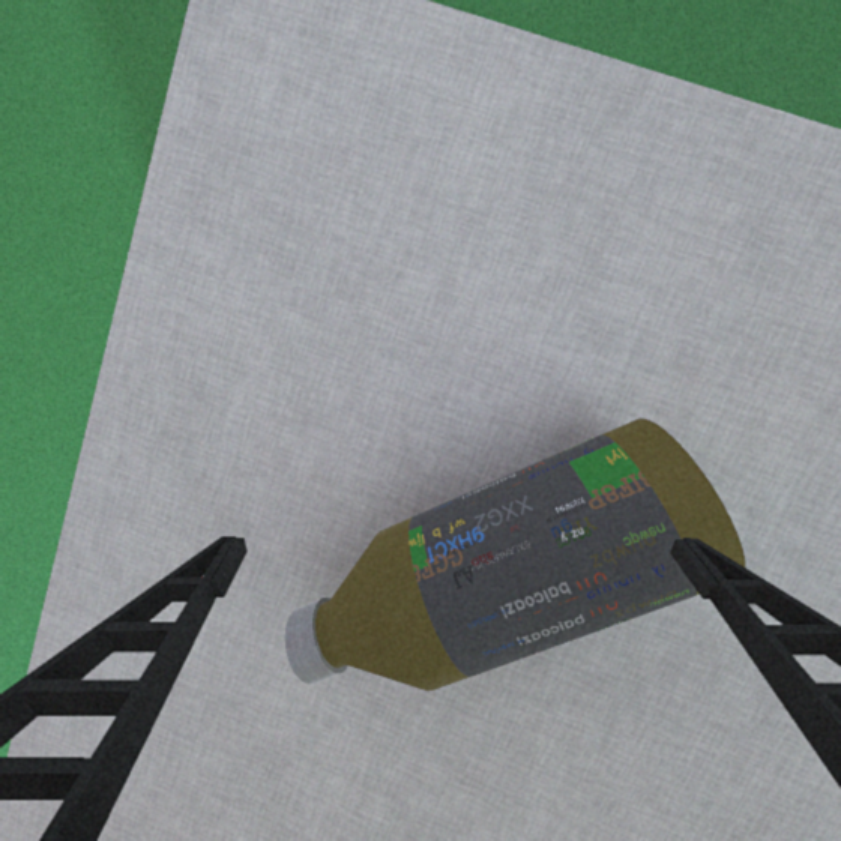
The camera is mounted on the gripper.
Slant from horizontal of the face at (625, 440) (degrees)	74
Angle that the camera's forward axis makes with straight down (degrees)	9
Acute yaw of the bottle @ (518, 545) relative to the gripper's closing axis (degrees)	26
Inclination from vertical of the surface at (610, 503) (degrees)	55
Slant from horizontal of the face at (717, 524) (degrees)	4
